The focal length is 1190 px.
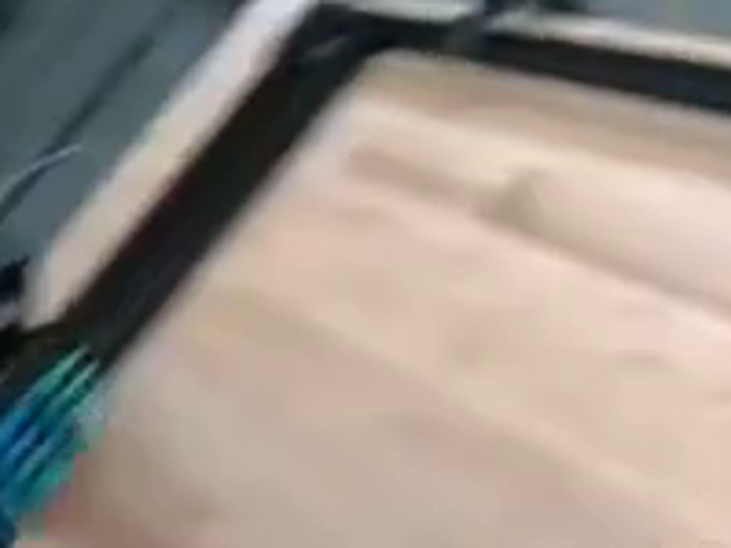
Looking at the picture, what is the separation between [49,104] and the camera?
333.0 cm

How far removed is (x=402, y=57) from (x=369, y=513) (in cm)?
34.9

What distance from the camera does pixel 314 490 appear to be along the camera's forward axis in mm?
605

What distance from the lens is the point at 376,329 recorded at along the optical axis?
2.151 feet

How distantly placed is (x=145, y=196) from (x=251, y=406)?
0.255m

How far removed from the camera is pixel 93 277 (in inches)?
32.98

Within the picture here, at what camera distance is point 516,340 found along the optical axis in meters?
0.595

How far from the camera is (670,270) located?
569 mm

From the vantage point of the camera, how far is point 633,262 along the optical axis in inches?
23.04

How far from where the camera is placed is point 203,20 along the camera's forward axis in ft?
10.336

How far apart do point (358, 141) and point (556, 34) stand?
142 millimetres

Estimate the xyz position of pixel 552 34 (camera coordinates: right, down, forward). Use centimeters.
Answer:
(10.5, -13.4, 71.1)

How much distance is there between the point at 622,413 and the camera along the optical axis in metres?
0.531

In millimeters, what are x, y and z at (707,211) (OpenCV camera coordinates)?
(159, -27, 579)

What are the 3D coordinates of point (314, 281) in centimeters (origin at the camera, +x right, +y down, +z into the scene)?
(-3.2, 0.6, 71.6)
